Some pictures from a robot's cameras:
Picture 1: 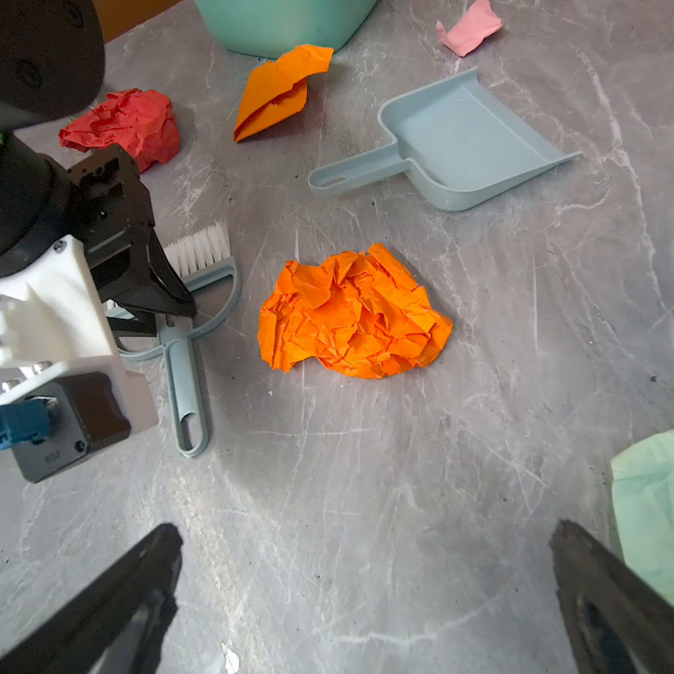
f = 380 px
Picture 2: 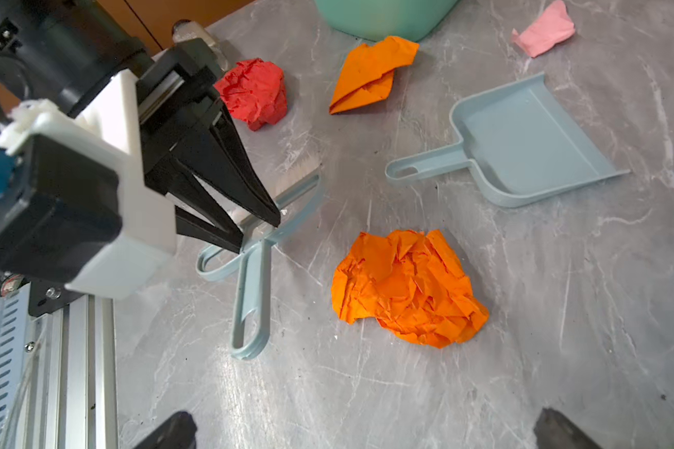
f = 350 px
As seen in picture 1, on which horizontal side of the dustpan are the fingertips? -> left
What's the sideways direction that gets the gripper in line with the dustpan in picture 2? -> right
